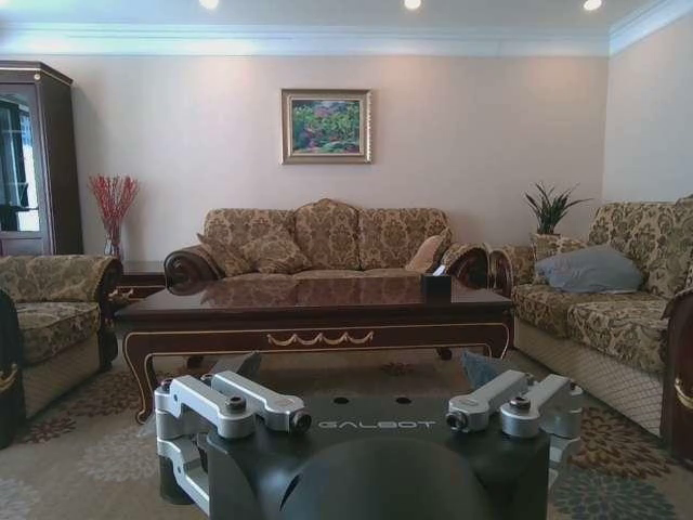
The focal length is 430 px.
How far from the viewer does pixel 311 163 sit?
377.7cm

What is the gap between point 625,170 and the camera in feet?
12.022

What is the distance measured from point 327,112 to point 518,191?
188.2 cm

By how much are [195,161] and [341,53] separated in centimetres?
159.7

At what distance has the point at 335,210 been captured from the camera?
3590 millimetres

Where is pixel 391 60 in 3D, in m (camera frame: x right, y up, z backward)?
(0.445, 1.788, -3.724)

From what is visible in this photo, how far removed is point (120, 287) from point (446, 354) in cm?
225.6

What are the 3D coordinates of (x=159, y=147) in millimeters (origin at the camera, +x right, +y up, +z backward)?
(-1586, 1006, -3696)

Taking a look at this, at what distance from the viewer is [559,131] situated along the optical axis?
12.688 ft

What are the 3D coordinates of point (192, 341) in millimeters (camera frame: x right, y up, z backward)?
(-630, -335, -1794)

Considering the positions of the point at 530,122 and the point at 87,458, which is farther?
the point at 530,122

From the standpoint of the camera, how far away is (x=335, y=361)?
2.597 metres

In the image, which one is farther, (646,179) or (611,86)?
(611,86)

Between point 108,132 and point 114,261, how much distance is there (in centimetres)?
181.9

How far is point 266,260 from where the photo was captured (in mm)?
3255

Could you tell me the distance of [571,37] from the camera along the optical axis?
12.464 feet

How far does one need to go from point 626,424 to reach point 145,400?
201.2cm

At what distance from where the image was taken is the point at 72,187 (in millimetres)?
3580

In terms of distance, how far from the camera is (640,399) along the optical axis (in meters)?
1.651

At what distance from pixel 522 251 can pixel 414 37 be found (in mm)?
2276

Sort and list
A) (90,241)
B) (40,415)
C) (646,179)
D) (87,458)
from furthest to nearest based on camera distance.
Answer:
(90,241) > (646,179) > (40,415) > (87,458)

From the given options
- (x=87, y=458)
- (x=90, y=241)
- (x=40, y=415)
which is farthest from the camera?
(x=90, y=241)
